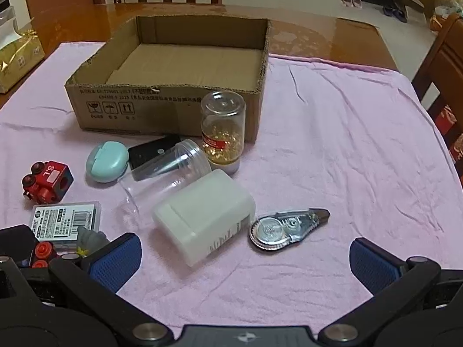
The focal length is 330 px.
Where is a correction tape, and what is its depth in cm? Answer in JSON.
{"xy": [288, 224], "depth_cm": 31.9}
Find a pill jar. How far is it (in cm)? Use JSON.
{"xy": [221, 130], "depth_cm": 32.2}
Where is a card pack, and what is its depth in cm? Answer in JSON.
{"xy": [66, 217], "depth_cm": 30.7}
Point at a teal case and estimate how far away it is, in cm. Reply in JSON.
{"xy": [108, 162], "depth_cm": 35.1}
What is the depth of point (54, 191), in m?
0.319
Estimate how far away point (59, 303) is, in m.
0.076
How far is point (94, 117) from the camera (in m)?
0.394
